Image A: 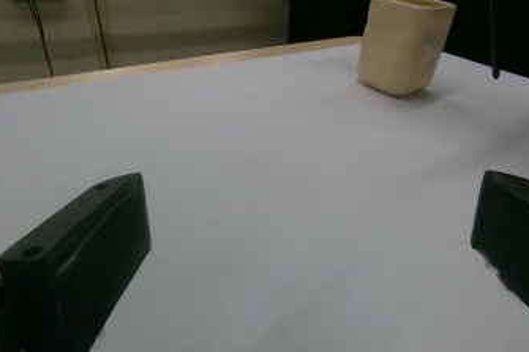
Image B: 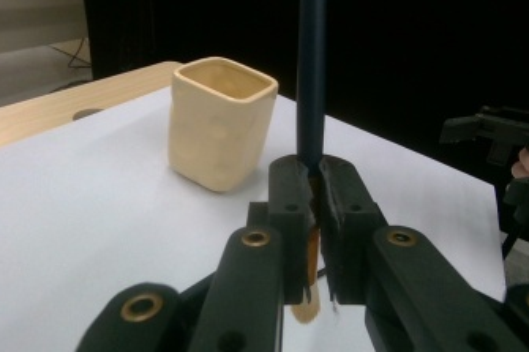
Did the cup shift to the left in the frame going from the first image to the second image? Yes
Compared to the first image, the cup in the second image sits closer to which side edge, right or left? Left
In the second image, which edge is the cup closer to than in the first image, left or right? Left
